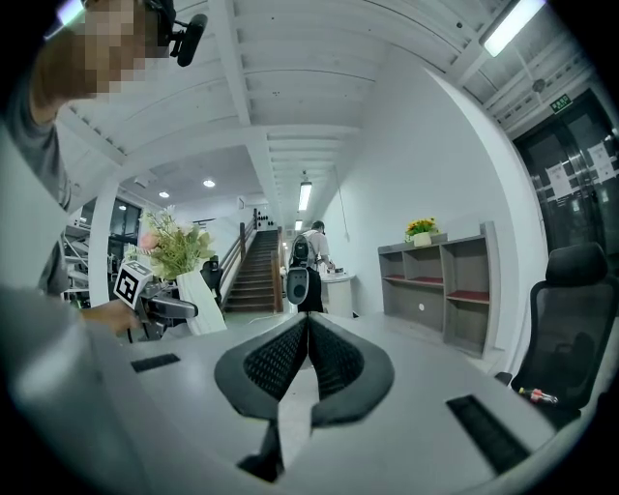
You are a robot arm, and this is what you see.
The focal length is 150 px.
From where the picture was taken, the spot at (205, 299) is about 26 centimeters away.
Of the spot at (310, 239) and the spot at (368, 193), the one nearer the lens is the spot at (368, 193).
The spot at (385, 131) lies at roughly 103 centimeters from the camera.
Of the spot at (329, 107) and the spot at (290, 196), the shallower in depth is the spot at (329, 107).
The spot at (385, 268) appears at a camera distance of 117 centimeters.
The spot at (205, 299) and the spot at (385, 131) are 161 centimeters apart.
